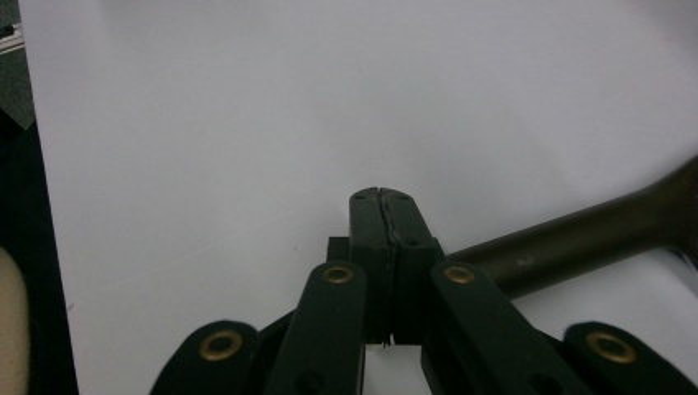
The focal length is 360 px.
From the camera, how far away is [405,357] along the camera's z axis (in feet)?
0.35

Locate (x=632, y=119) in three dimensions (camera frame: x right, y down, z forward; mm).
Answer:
(112, -31, 140)

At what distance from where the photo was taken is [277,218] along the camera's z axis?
131 mm

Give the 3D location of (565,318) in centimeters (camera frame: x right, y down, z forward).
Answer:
(7.0, 3.9, 11.4)

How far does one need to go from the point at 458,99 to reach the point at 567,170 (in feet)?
0.16

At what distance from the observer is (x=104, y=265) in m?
0.13

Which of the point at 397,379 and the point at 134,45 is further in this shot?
the point at 134,45

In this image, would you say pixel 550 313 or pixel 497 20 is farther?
pixel 497 20

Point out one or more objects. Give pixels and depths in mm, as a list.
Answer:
- handle (575, 239): 103 mm

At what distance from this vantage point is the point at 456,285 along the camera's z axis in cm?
6.5

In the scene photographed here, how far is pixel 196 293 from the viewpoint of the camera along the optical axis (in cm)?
12.2

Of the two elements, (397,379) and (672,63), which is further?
(672,63)

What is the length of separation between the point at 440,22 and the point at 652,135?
0.10 m

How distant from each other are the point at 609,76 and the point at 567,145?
0.04 metres

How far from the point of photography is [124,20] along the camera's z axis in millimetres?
172

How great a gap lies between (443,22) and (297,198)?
0.11m

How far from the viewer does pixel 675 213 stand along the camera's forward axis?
9.6 cm

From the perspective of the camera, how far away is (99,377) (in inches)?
4.47
